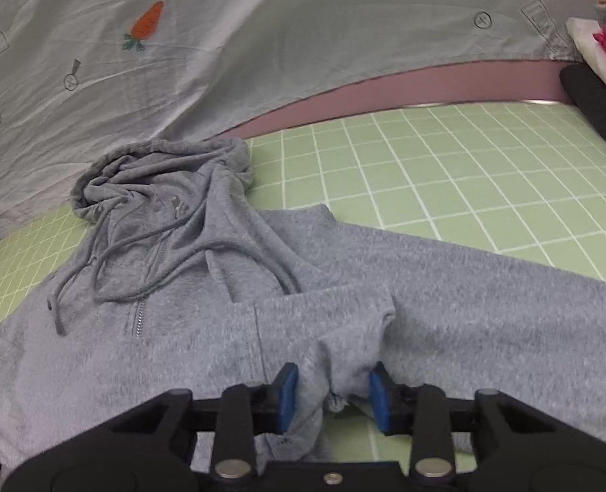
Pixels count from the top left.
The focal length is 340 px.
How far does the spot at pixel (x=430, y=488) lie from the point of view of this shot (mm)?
45
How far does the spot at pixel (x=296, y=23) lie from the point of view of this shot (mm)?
361
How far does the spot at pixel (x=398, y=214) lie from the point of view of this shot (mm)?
269
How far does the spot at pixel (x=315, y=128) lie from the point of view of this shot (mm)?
410
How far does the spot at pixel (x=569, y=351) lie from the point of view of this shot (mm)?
151
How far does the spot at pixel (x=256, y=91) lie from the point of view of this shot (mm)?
409
